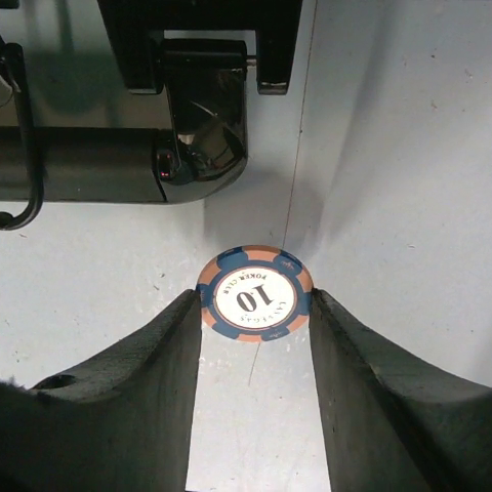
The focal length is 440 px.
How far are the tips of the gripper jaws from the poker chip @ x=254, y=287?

I'd put it at 8mm.

